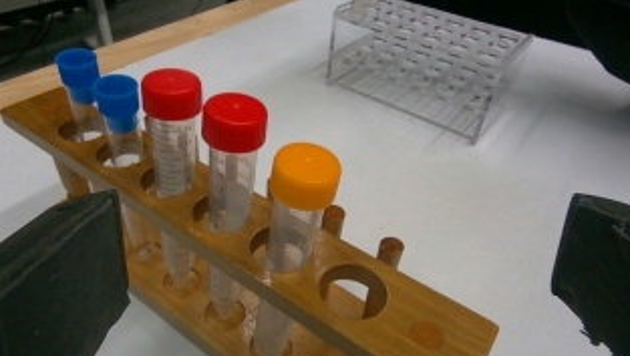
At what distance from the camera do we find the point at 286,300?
141 mm

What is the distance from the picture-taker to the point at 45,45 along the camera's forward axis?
5.948 feet

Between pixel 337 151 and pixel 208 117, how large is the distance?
0.719 ft

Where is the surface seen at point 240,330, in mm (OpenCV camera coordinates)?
(-36, 74, 206)

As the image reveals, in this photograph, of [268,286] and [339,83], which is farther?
[339,83]

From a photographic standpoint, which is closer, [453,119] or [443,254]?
[443,254]

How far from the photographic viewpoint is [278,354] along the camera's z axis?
0.638 feet

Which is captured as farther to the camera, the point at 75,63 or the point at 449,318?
the point at 75,63

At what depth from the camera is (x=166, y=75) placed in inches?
6.12

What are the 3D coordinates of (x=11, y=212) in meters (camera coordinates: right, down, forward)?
(-0.196, 0.022, 0.272)

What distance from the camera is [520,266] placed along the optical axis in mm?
274

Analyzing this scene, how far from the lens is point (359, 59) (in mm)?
409

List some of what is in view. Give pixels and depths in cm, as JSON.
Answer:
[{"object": "wooden rack", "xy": [415, 336], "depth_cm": 13.4}]

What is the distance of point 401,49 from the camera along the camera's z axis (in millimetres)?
377

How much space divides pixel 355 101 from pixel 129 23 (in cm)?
201.3

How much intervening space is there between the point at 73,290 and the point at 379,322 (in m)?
0.10

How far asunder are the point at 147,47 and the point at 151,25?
176.2 cm

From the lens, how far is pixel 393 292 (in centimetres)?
14.6
